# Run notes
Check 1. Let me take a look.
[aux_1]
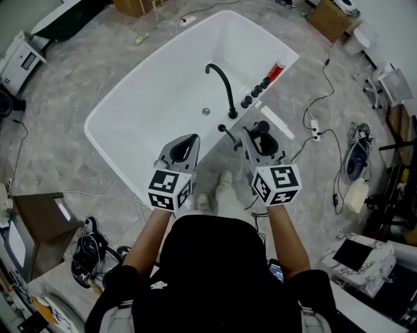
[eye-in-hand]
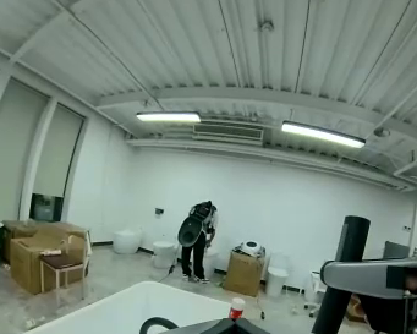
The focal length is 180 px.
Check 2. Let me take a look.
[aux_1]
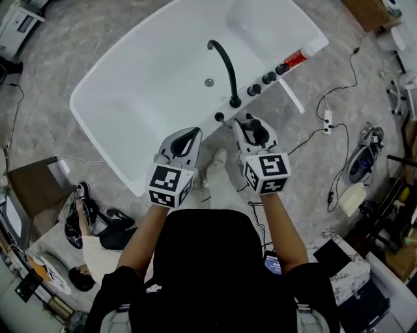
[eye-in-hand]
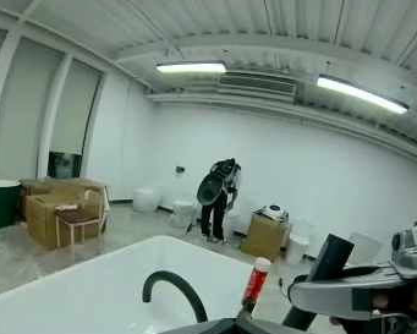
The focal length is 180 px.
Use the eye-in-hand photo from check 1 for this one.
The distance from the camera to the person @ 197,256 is 2.73 m.
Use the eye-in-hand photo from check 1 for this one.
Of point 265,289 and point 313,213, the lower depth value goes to point 265,289.
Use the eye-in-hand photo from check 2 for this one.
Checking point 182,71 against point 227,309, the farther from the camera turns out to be point 182,71.
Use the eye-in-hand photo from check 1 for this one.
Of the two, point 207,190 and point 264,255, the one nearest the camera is point 264,255.
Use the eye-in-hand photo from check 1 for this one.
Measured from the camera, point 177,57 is 2.36 m away.
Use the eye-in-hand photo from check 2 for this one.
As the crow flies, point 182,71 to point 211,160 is 1.87 m.
